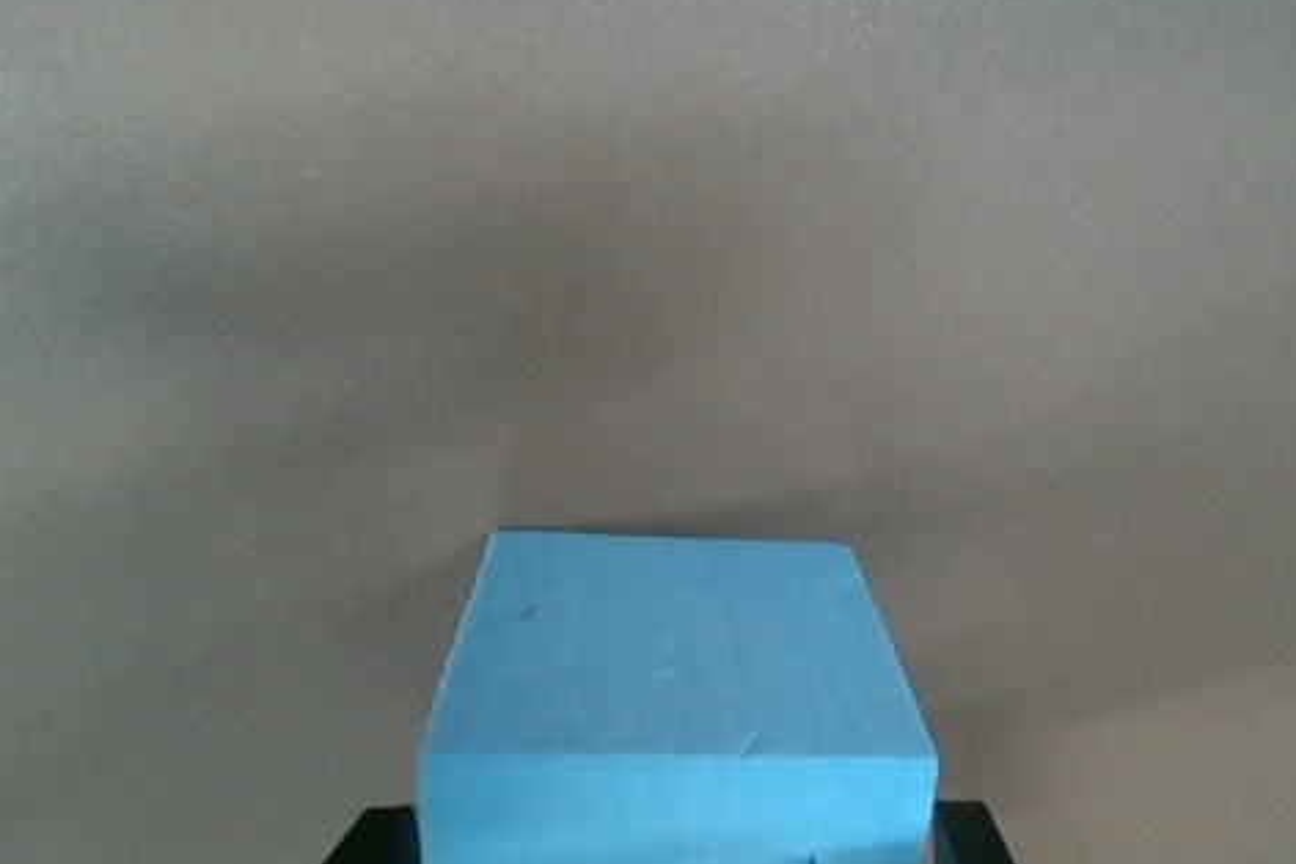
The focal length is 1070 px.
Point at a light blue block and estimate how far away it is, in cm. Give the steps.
Pixel: (681, 760)
Endpoints: (422, 818), (928, 818)
Apparent size = 928 - 422 = 506 px
Real size ≈ 5.9 cm
Depth = focal length × real size / apparent size = 1070 × 5.9 / 506 = 12.5 cm
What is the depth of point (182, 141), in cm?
15.0
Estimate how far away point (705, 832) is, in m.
0.125
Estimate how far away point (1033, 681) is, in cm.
19.2
